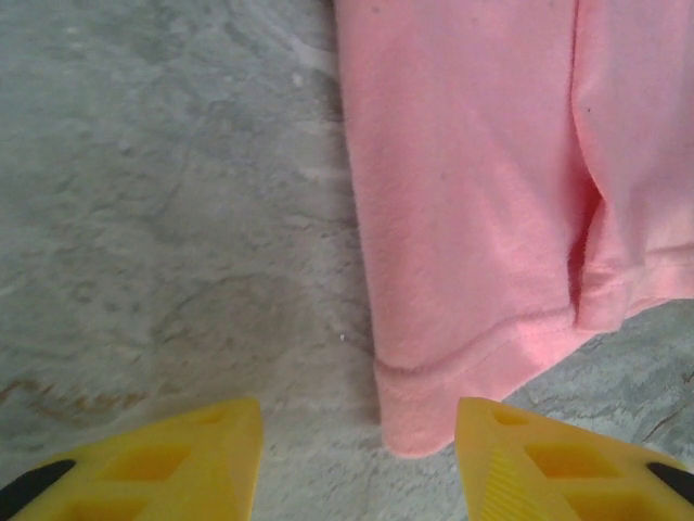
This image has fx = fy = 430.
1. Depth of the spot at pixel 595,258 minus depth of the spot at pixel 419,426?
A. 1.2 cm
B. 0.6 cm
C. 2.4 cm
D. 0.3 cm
C.
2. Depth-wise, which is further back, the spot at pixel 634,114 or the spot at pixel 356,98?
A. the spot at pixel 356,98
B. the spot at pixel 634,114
B.
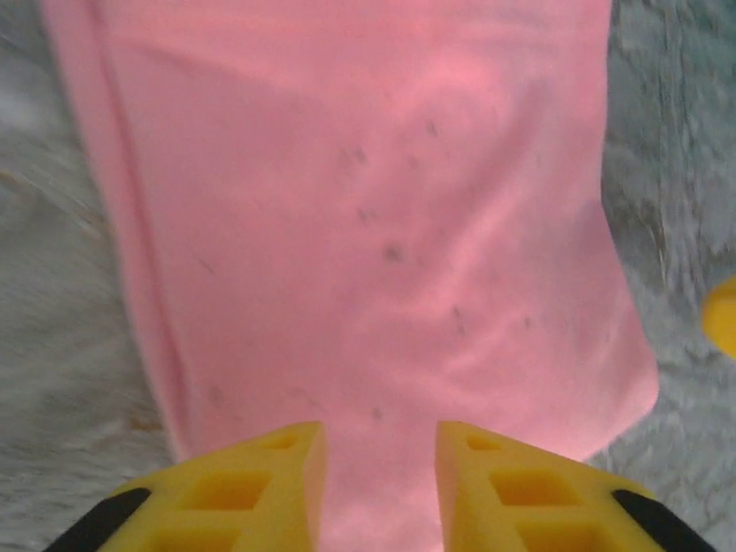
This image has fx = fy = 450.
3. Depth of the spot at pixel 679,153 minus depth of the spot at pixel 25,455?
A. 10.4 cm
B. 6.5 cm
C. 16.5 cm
C.
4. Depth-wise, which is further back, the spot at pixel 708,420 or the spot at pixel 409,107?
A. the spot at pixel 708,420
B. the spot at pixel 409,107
A.
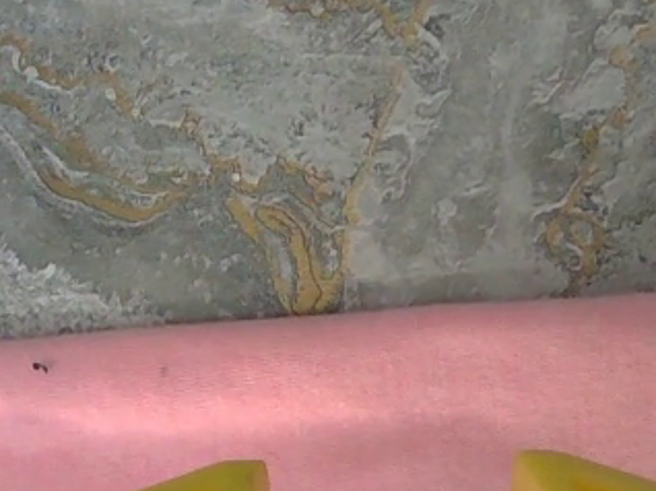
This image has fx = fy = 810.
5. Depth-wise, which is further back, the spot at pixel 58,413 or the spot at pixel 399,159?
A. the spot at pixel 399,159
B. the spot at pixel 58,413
B.
